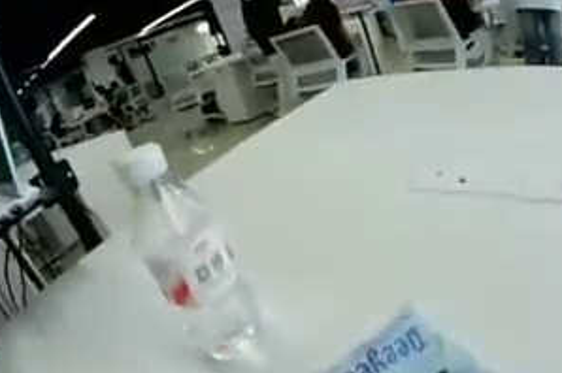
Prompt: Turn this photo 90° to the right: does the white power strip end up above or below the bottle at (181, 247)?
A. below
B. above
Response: A. below

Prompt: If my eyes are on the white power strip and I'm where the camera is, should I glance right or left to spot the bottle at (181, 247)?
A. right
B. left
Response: B. left

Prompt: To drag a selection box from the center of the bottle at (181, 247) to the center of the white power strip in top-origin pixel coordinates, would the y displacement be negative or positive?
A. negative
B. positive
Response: A. negative

